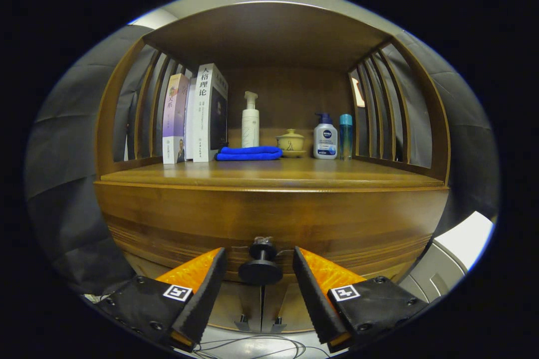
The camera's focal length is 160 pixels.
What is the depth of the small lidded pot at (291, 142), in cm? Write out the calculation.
True span ≈ 6.8 cm
Edge pixels: (277, 144), (304, 142)
Apparent span = sqrt((304 - 277)^2 + (144 - 142)^2) = 27 px
Depth = focal length * true span / apparent span = 160 * 6.8 / 27 = 40.3 cm
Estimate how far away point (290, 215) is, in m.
0.15
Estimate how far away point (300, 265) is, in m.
0.12
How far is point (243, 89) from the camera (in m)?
0.44
